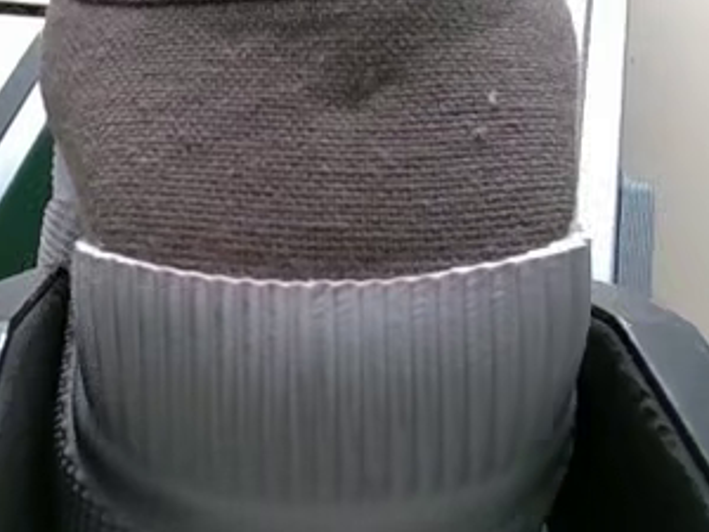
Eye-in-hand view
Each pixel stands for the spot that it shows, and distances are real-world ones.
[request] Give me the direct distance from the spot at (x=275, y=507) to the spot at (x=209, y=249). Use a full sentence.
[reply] The actual distance between the spot at (x=275, y=507) and the spot at (x=209, y=249) is close to 21 mm.
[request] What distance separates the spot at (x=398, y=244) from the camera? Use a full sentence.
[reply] The photo places the spot at (x=398, y=244) at a depth of 72 mm.
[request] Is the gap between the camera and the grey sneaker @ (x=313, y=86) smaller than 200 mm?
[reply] yes
